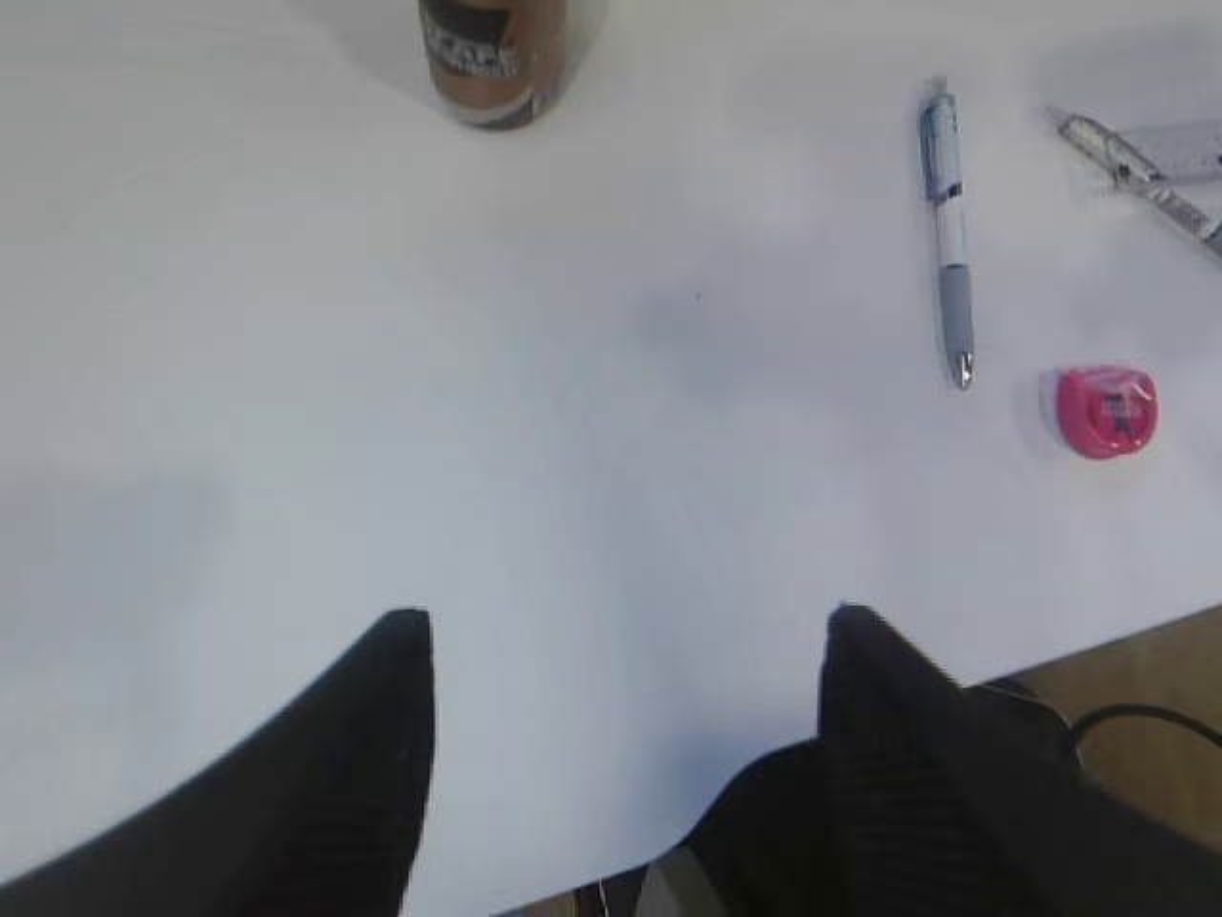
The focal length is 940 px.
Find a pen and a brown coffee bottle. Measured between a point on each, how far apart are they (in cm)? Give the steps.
Pen: at (940, 123), depth ≈ 42.8 cm
Brown coffee bottle: at (493, 48), depth ≈ 35.3 cm
Gap in the image plane ≈ 19.3 cm
Depth gap = 42.8 - 35.3 = 7.5 cm
Distance = sqrt(gap in the image plane^2 + depth gap^2) = sqrt(19.3^2 + 7.5^2) = 20.7 cm
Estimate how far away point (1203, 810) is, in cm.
117.2
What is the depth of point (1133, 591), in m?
0.41
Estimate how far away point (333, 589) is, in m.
0.37
